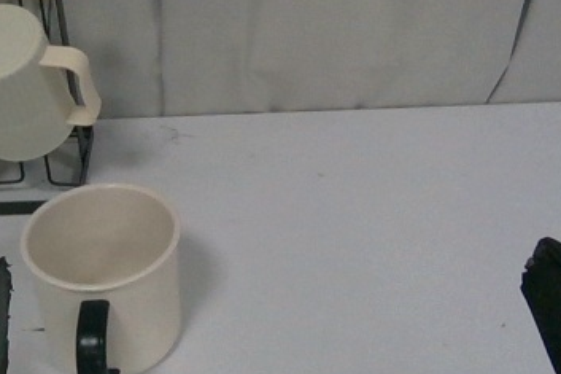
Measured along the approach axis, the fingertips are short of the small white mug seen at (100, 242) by 26.1 cm.
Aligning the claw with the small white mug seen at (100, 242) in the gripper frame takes 7.2 cm to the left and 22.4 cm down.
